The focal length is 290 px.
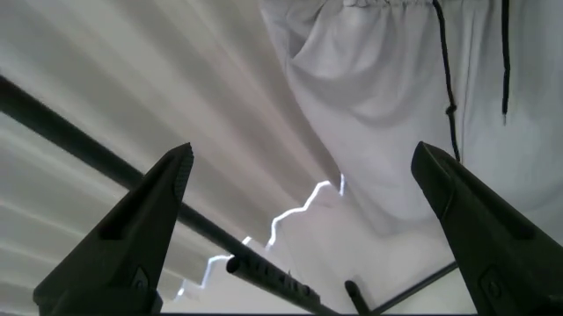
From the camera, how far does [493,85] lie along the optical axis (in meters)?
0.269

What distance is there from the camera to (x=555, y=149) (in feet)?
0.949

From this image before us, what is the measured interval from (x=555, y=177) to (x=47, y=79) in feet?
3.249

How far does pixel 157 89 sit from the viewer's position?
825 millimetres

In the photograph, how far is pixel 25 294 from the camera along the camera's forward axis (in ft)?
3.546

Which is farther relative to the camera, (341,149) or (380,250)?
(380,250)

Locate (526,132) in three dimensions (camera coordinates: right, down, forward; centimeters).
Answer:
(25.9, -2.8, 29.0)

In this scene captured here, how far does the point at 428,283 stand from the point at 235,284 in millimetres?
786

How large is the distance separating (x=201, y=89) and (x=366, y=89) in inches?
24.13

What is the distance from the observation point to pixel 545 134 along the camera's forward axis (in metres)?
0.281

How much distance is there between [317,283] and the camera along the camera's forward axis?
111.4 centimetres

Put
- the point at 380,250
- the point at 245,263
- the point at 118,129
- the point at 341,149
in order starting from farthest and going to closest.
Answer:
the point at 380,250, the point at 118,129, the point at 341,149, the point at 245,263

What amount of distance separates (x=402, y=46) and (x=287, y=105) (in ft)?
2.351

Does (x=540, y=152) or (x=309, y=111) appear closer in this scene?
(x=540, y=152)

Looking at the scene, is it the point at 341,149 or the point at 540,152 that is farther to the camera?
the point at 341,149

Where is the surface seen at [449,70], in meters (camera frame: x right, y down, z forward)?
(0.169, -0.088, 0.276)

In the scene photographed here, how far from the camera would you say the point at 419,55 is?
0.285 metres

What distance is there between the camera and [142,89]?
2.655ft

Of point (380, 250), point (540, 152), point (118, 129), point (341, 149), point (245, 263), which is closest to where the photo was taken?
point (540, 152)

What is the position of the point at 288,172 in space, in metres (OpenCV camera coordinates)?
(0.053, 0.052, 1.210)

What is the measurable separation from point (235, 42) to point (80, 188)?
66.3 cm

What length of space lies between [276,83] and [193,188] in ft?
1.566

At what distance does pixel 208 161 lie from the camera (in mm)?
1034
